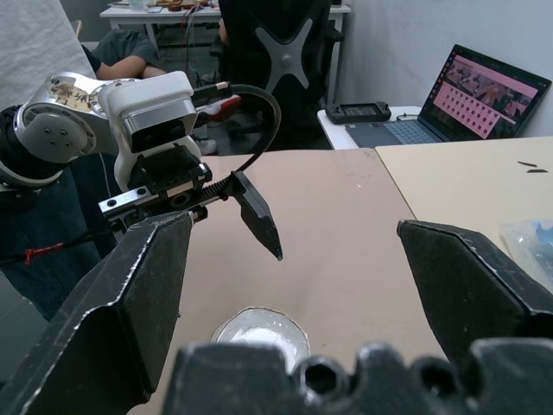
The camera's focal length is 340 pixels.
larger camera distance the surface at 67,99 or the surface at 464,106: The surface at 464,106
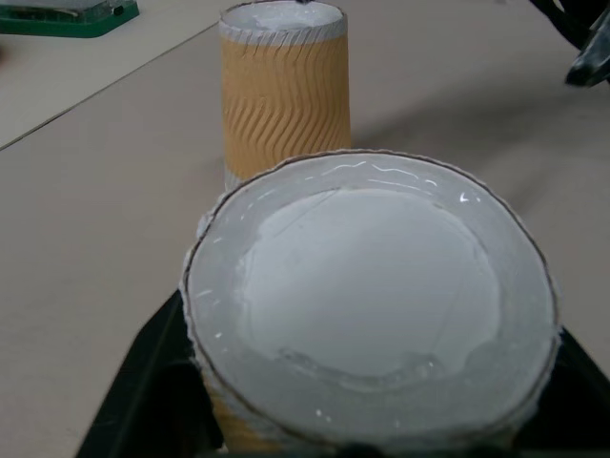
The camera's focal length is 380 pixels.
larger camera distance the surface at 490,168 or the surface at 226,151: The surface at 490,168
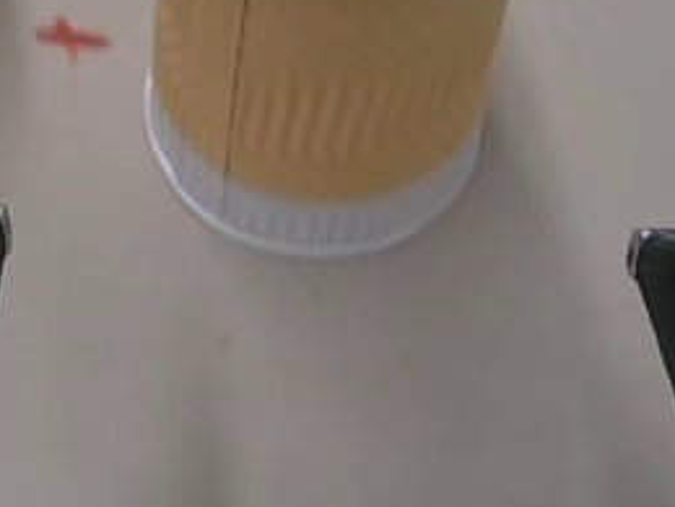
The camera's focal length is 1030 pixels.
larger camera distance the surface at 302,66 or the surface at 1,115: The surface at 1,115
